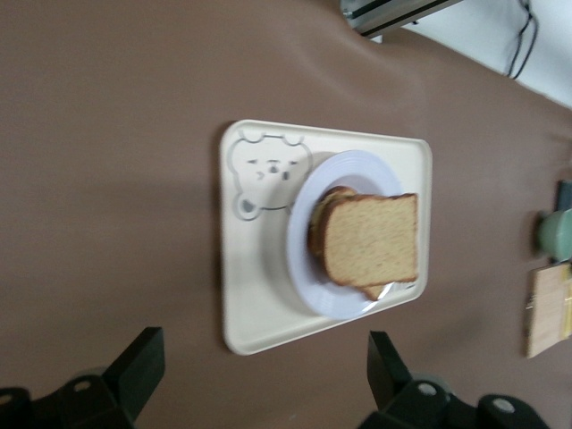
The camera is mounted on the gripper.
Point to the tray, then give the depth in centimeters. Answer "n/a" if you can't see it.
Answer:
(260, 296), 41.7 cm
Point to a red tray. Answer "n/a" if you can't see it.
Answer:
n/a
